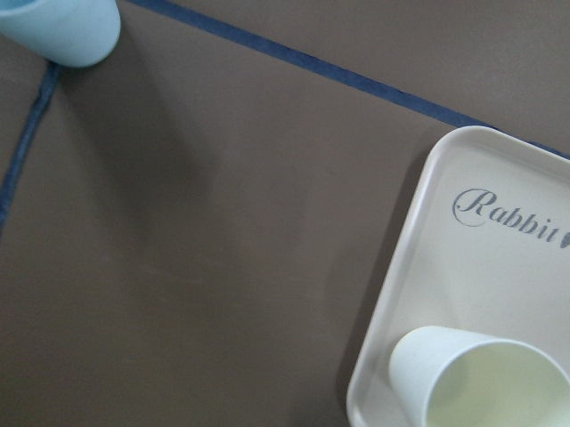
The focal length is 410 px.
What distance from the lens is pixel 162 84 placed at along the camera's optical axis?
0.27 metres

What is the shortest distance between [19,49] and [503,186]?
0.33 meters

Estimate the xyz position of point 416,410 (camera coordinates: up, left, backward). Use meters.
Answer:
(-0.095, -0.064, -0.202)

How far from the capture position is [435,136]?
279 millimetres

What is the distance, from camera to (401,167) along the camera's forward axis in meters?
0.28

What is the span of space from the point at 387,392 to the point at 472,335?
76mm

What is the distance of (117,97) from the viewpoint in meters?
0.27

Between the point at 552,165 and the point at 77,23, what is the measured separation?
30.3 centimetres

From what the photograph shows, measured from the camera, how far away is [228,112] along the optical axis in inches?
10.76

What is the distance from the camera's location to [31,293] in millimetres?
261

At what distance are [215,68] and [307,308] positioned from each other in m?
0.17

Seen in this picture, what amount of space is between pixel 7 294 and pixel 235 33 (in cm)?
22.3

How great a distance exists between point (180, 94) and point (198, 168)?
0.165 ft

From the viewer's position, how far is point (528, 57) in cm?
28.5

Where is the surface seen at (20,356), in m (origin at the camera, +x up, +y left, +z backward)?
(-0.088, 0.166, -0.259)

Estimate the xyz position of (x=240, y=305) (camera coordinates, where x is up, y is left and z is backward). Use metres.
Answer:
(-0.058, 0.029, -0.267)

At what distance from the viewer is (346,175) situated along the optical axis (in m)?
0.28

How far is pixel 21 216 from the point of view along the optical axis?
26.3cm
